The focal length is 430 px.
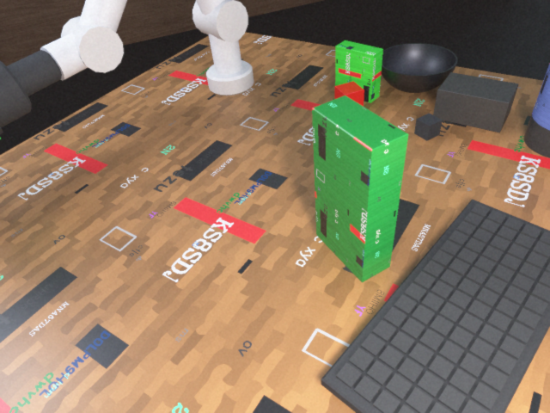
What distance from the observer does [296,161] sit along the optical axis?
0.642 m

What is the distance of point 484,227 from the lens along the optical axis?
1.602 feet

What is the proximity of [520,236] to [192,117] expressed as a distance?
54.6 cm

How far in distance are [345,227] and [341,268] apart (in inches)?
2.41

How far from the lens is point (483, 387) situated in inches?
14.07

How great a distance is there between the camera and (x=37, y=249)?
1.812ft

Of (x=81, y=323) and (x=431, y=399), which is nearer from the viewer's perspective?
(x=431, y=399)

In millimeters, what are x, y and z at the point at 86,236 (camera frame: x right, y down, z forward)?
(-247, 39, 562)

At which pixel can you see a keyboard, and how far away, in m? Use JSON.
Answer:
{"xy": [455, 323], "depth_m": 0.406}

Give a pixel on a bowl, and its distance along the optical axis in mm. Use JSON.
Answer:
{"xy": [417, 64], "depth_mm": 802}

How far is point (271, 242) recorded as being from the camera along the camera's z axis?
524mm

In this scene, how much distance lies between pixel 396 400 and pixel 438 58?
2.080 feet

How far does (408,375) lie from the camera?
37.1cm

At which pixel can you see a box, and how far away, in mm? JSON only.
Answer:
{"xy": [474, 101], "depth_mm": 640}

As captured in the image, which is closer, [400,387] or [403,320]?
[400,387]

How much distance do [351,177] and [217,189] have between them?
0.856 ft

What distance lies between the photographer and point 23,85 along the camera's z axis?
59.9 cm

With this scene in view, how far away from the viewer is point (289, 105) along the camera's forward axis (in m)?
0.767

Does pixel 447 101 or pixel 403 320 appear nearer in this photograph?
pixel 403 320

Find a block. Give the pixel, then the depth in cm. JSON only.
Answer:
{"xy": [428, 126], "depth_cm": 63.5}

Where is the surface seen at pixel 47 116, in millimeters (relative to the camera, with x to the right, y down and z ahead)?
(-1369, -541, 2582)
